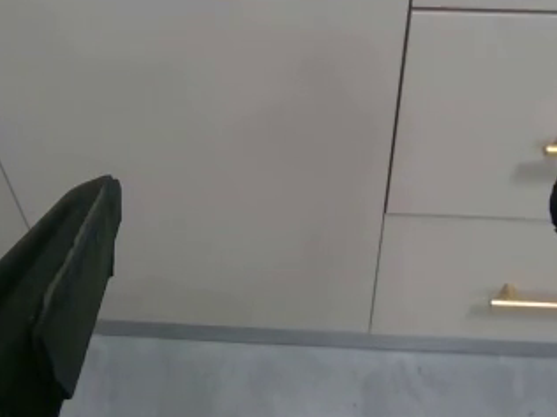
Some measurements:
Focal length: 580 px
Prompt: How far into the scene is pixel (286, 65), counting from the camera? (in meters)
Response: 0.463

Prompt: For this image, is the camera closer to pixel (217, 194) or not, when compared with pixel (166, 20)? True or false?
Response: False

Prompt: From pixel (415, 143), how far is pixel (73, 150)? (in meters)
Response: 0.314

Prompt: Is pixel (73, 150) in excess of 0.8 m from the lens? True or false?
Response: False

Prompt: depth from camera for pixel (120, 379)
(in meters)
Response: 0.799

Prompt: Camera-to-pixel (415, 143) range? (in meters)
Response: 0.499

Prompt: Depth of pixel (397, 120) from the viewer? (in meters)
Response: 0.486

